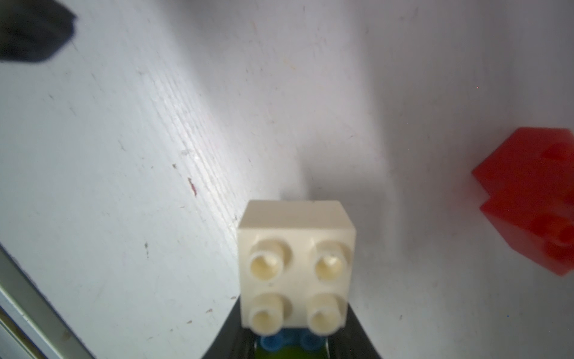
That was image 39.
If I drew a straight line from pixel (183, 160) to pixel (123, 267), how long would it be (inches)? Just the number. 2.8
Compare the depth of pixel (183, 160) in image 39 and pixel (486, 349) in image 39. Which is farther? pixel (486, 349) in image 39
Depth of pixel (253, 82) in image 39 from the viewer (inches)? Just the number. 3.7
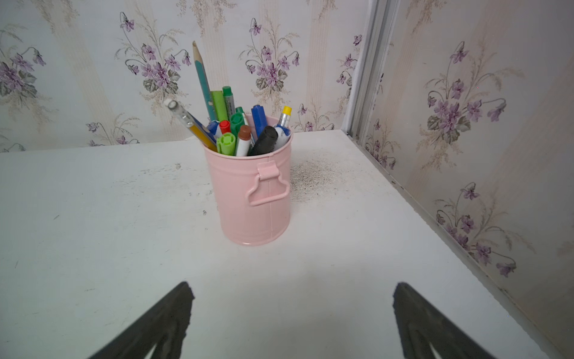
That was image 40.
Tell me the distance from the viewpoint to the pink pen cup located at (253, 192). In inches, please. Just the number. 7.9
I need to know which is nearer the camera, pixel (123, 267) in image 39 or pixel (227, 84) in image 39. pixel (227, 84) in image 39
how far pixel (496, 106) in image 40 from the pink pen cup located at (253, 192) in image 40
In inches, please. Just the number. 12.5
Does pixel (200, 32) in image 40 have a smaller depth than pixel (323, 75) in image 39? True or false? False.
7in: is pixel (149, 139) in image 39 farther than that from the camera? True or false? False.
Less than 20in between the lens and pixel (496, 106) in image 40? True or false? True.
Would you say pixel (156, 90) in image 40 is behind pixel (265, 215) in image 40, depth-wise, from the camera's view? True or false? True.
